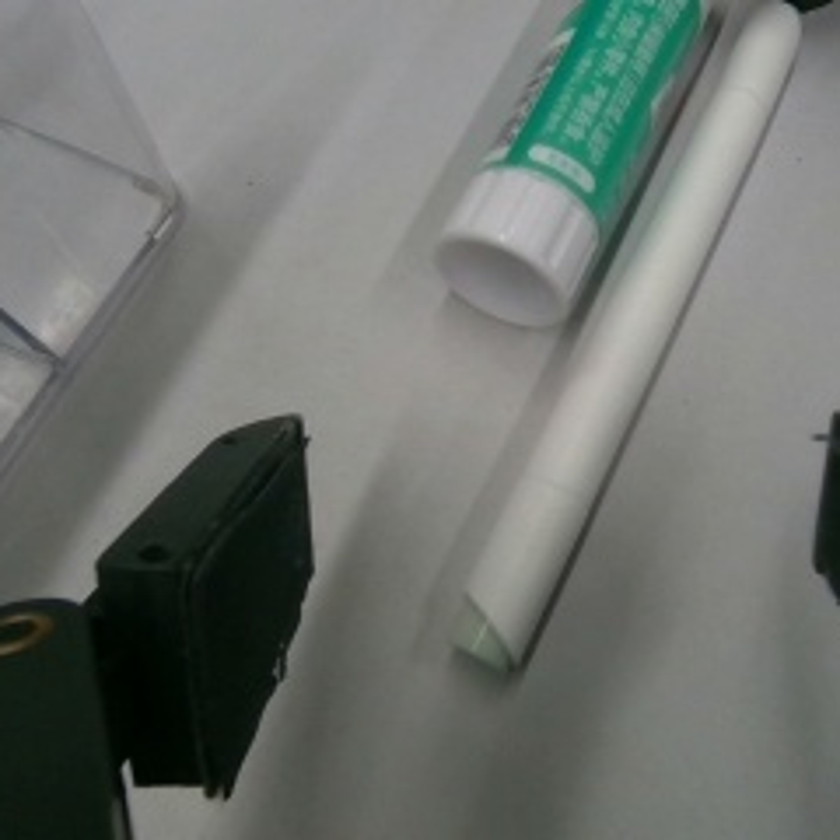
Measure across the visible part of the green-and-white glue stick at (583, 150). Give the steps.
Real size ≈ 2.5 cm
Edge pixels: (517, 116), (638, 179)
Size in the image = sqrt((638 - 517)^2 + (179 - 116)^2) = 136 px
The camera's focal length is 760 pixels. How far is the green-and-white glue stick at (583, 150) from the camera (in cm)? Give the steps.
Depth = focal length * real size / size in the image = 760 * 2.5 / 136 = 14.0 cm
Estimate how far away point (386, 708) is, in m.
0.117
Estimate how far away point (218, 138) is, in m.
0.155
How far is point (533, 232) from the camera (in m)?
0.120
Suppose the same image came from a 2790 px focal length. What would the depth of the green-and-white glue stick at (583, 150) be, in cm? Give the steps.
Depth = focal length * real size / size in the image = 2790 * 2.5 / 136 = 51.3 cm
